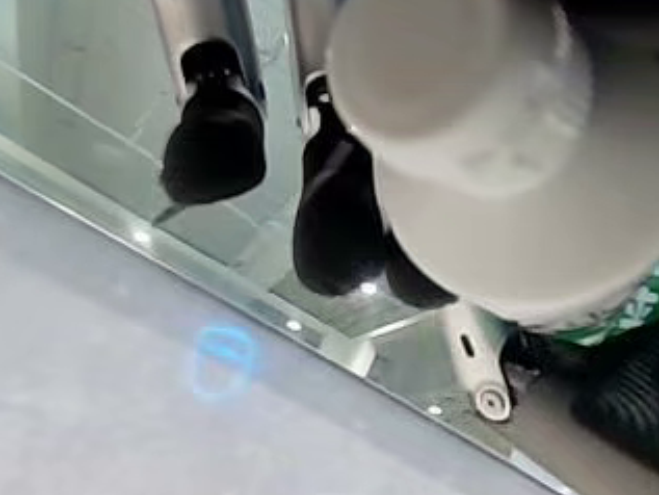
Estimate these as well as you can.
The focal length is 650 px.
Camera-to-spot at (x=647, y=327) range? I need it in cm.
Answer:
Around 16.7 centimeters
Give the depth of the spot at (x=506, y=365) relative to the camera. I need it in cm.
Answer:
Around 17.5 centimeters
Looking at this photo, what's the depth of the spot at (x=186, y=144)? I need it in cm.
Answer:
Around 13.5 centimeters
